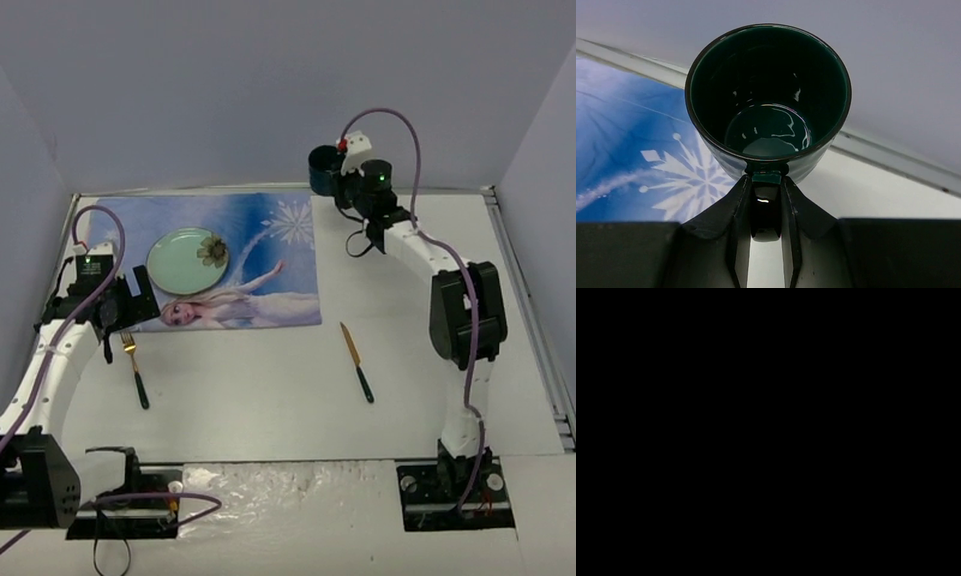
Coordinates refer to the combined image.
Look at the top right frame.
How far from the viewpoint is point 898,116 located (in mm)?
319

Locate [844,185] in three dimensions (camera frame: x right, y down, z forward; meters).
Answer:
(0.102, 0.055, 0.341)

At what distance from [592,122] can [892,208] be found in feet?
1.386

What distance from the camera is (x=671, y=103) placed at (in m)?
0.373

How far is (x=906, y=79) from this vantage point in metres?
0.268

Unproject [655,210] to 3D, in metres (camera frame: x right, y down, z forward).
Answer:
(-0.135, 0.081, 0.304)

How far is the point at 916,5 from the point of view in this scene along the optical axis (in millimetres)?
203

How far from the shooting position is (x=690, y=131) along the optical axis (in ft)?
1.165

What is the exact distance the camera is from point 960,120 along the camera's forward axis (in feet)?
0.936

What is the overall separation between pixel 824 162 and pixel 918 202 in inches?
5.28

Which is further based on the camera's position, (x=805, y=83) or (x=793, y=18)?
(x=793, y=18)

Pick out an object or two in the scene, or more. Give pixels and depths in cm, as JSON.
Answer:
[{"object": "dark green mug", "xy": [768, 87], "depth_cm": 18.7}]

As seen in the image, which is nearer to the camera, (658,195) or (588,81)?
(658,195)

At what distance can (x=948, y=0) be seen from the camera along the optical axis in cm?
19.3

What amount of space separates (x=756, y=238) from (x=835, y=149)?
25.9 centimetres

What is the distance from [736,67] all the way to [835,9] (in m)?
0.128

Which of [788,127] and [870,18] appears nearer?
[788,127]

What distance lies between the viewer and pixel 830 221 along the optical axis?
79 millimetres
